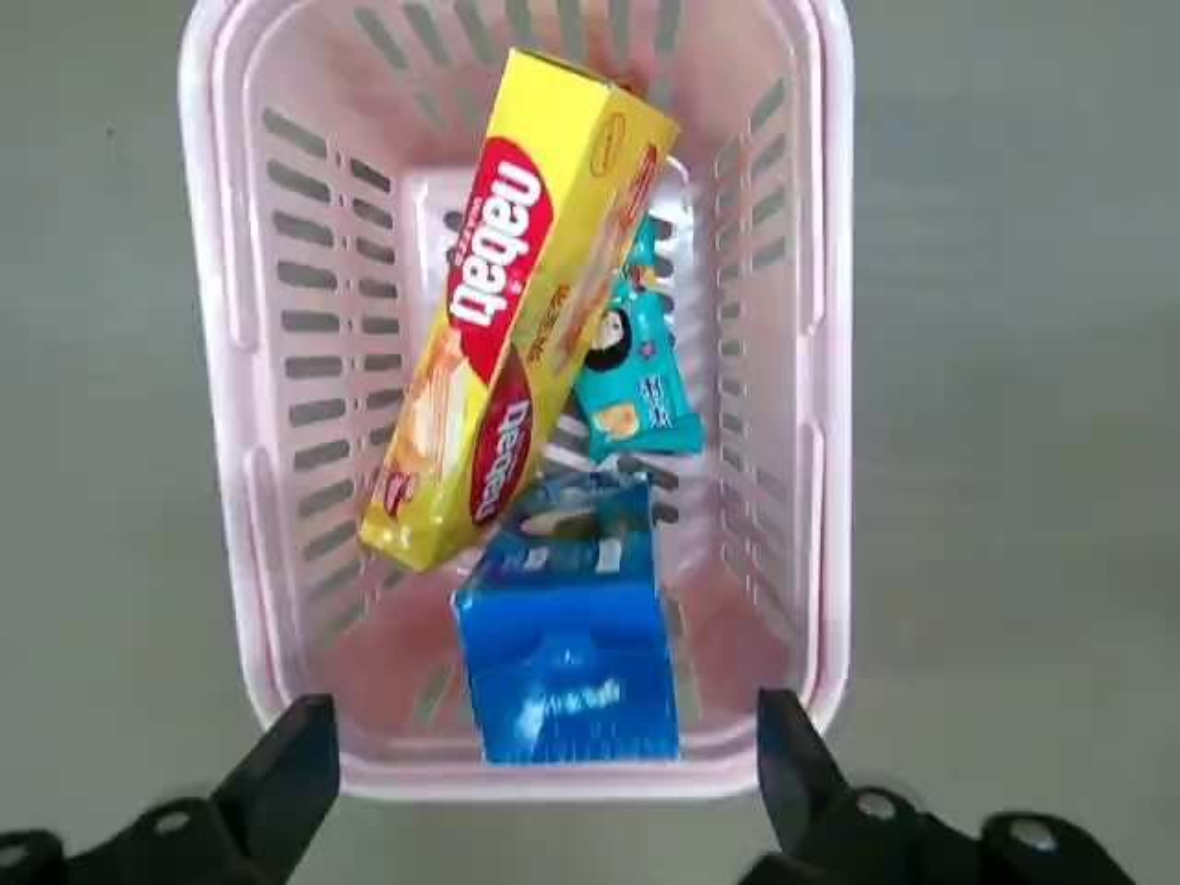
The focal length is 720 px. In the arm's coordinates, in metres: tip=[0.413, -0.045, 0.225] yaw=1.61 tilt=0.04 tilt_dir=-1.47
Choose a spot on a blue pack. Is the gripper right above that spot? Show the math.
Blue pack: pixel (559, 616)
Where the gripper would land: (569, 620)
Offset right in the picture ≈ -0.003 m
Offset up in the picture ≈ 0.001 m
Picture right, in the arm's axes = (cos(yaw), sin(yaw)) = (cos(1.61), sin(1.61)) = (-0.039, 0.999)
Picture up, in the arm's axes = (-sin(yaw), cos(yaw)) = (-0.999, -0.039)
Move = offset right × picture right + offset up × picture up = -0.003 × (-0.039, 0.999) + 0.001 × (-0.999, -0.039) = (-0.001, -0.003) m
Target = tip + move = (0.413, -0.045) + (-0.001, -0.003) = (0.412, -0.048) m
Length of the move = √((-0.001)² + (-0.003)²) = 0.003 m
Lined up (within 0.02 m)? 0.003 < 0.02, so yes
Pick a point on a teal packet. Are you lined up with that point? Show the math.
Teal packet: pixel (629, 386)
Where the gripper would land: (569, 620)
Offset right in the picture ≈ 0.017 m
Offset up in the picture ≈ 0.060 m
Picture right, in the arm's axes = (cos(yaw), sin(yaw)) = (cos(1.61), sin(1.61)) = (-0.039, 0.999)
Picture up, in the arm's axes = (-sin(yaw), cos(yaw)) = (-0.999, -0.039)
Move = offset right × picture right + offset up × picture up = 0.017 × (-0.039, 0.999) + 0.060 × (-0.999, -0.039) = (-0.061, 0.015) m
Target = tip + move = (0.413, -0.045) + (-0.061, 0.015) = (0.352, -0.030) m
Length of the move = √((-0.061)² + 0.015²) = 0.063 m
Lined up (within 0.02 m)? 0.063 ≥ 0.02, so no
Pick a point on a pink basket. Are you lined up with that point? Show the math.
Pink basket: pixel (334, 115)
Where the gripper would land: (569, 620)
Offset right in the picture ≈ -0.097 m
Offset up in the picture ≈ 0.169 m
Picture right, in the arm's axes = (cos(yaw), sin(yaw)) = (cos(1.61), sin(1.61)) = (-0.039, 0.999)
Picture up, in the arm's axes = (-sin(yaw), cos(yaw)) = (-0.999, -0.039)
Move = offset right × picture right + offset up × picture up = -0.097 × (-0.039, 0.999) + 0.169 × (-0.999, -0.039) = (-0.165, -0.103) m
Target = tip + move = (0.413, -0.045) + (-0.165, -0.103) = (0.248, -0.148) m
Length of the move = √((-0.165)² + (-0.103)²) = 0.195 m
Lined up (within 0.02 m)? 0.195 ≥ 0.02, so no
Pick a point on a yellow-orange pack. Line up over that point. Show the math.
Yellow-orange pack: pixel (572, 157)
Where the gripper would land: (569, 620)
Offset right in the picture ≈ -0.002 m
Offset up in the picture ≈ 0.138 m
Picture right, in the arm's axes = (cos(yaw), sin(yaw)) = (cos(1.61), sin(1.61)) = (-0.039, 0.999)
Picture up, in the arm's axes = (-sin(yaw), cos(yaw)) = (-0.999, -0.039)
Move = offset right × picture right + offset up × picture up = -0.002 × (-0.039, 0.999) + 0.138 × (-0.999, -0.039) = (-0.138, -0.007) m
Target = tip + move = (0.413, -0.045) + (-0.138, -0.007) = (0.275, -0.052) m
Length of the move = √((-0.138)² + (-0.007)²) = 0.138 m
Lined up to begin with (within 0.02 m)? 0.138 ≥ 0.02, so no
